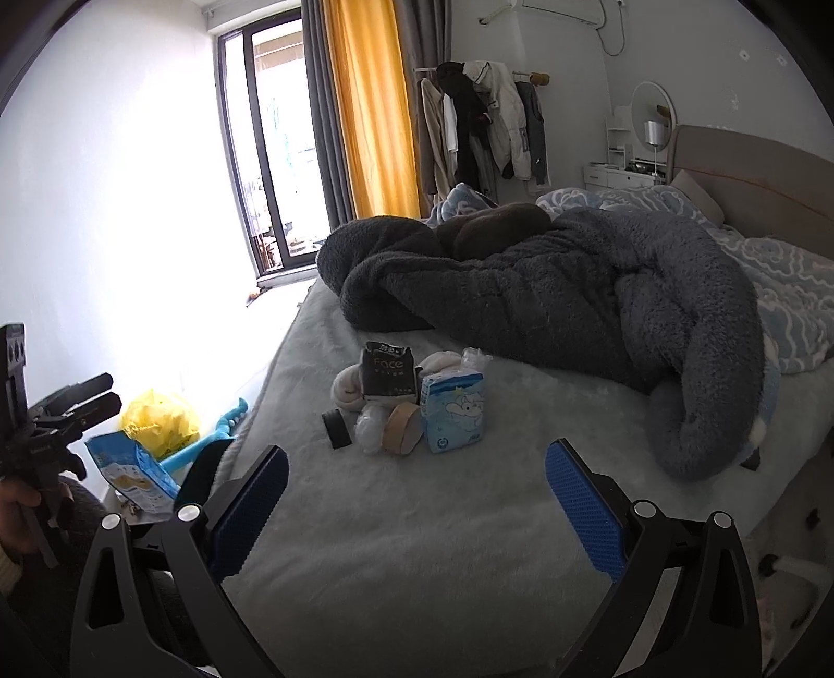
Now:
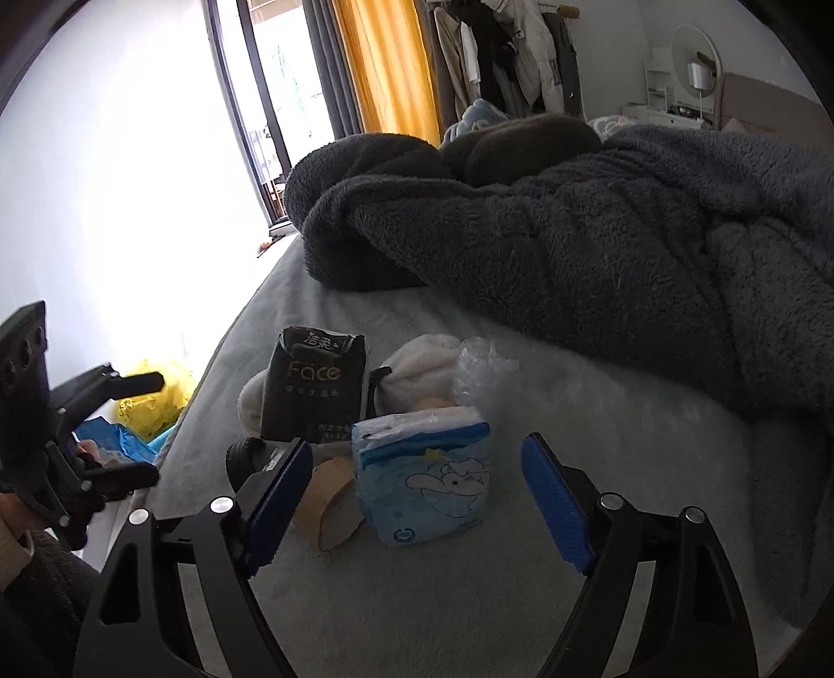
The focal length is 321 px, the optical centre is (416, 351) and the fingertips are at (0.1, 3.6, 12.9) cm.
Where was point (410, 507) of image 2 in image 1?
[446, 425]
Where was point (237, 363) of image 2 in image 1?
[300, 374]
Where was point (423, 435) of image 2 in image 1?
[454, 378]
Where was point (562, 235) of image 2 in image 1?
[516, 294]
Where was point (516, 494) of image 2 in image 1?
[499, 424]
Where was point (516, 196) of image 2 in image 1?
[488, 269]
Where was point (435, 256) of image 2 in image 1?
[439, 308]
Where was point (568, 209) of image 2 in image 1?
[521, 276]
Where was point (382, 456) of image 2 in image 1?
[437, 389]
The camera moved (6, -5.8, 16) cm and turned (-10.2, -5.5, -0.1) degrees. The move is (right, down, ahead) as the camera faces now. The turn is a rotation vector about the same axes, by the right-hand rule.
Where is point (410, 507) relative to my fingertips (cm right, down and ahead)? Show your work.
Match in image 1: (446, 425)
Lens distortion: too large to triangulate
Depth by eye ≈ 13.4 cm
Right of the camera ≈ -0.3 cm
Down from the camera ≈ 7.1 cm
From the fingertips = (right, down, depth) - fingertips = (-0.3, 7.1, 13.4) - (0.1, 3.6, 12.9) = (-0.4, 3.5, 0.5) cm
Is that point where the fingertips would close? no
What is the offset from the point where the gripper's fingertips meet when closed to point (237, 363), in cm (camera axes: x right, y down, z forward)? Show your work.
Match in image 1: (300, 374)
Lens distortion: too large to triangulate
Depth by eye ≈ 29.1 cm
Right of the camera ≈ -18.3 cm
Down from the camera ≈ 1.2 cm
From the fingertips = (right, down, depth) - fingertips = (-18.3, 1.2, 29.1) - (0.1, 3.6, 12.9) = (-18.4, -2.4, 16.2) cm
Is that point where the fingertips would close? no
